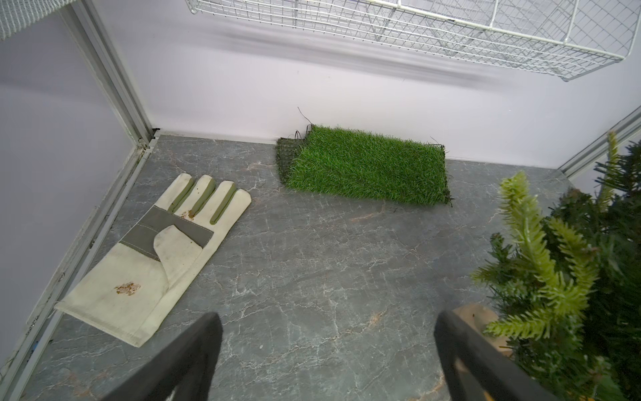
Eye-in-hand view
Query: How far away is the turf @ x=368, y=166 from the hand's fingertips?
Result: approximately 41.9 cm
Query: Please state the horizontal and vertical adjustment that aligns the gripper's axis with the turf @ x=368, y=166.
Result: right 9.8 cm / down 7.5 cm
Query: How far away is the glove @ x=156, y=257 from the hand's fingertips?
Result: approximately 35.4 cm
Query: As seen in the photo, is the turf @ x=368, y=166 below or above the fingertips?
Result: above
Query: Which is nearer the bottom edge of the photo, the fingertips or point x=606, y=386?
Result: point x=606, y=386
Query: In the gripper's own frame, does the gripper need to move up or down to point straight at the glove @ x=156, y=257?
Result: down
